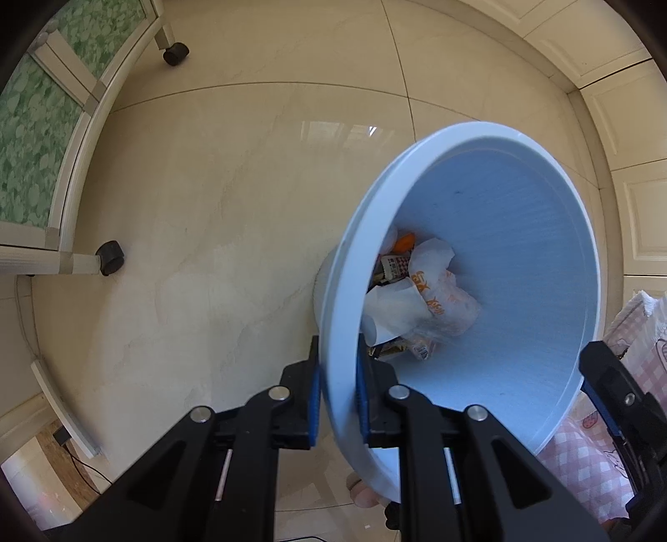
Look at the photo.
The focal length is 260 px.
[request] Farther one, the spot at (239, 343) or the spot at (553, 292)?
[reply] spot at (239, 343)
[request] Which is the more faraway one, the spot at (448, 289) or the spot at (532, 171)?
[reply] spot at (448, 289)
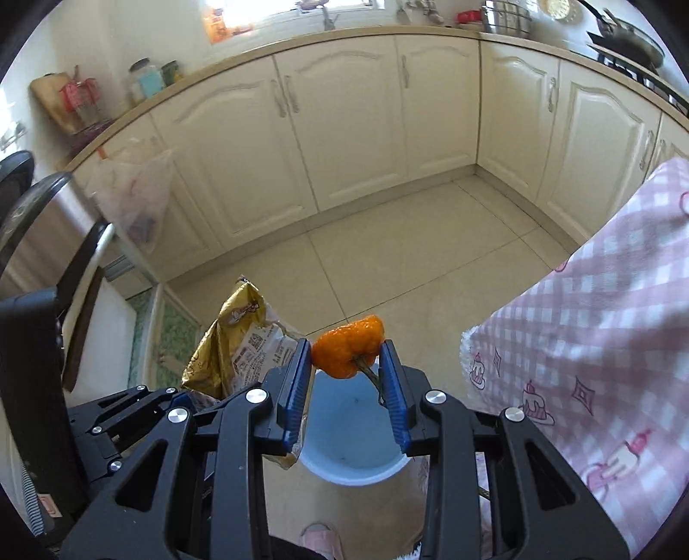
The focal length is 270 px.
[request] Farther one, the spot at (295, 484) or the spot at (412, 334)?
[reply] spot at (412, 334)
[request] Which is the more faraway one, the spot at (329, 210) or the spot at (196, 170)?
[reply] spot at (329, 210)
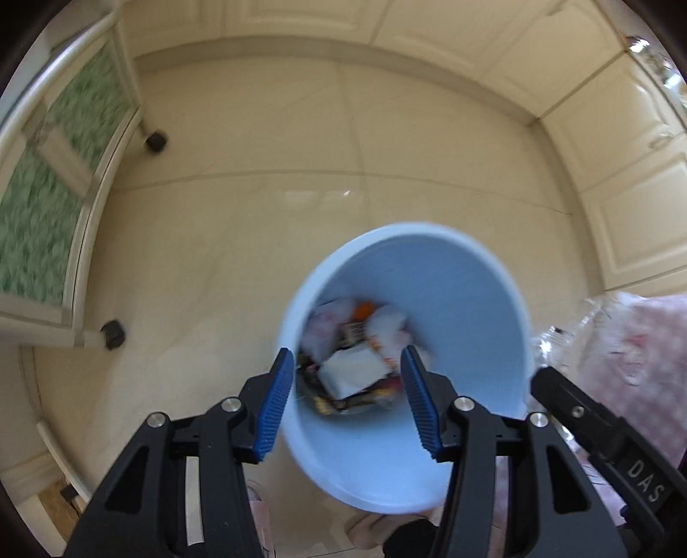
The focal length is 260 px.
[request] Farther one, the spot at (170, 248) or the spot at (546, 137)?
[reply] spot at (546, 137)
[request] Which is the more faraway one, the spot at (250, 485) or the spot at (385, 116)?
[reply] spot at (385, 116)
